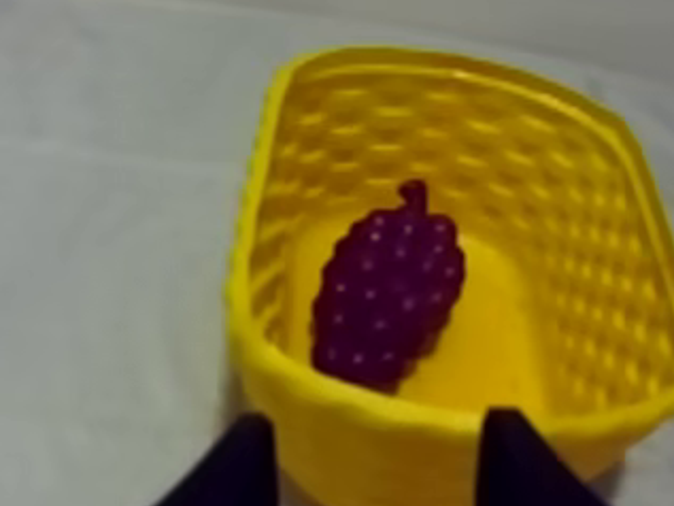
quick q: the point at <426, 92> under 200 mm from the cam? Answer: No.
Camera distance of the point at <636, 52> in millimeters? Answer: 613
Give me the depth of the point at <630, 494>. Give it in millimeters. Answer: 349
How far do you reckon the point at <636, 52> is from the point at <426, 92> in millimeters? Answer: 299
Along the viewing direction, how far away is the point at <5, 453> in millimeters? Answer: 321
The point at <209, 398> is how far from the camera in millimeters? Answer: 358
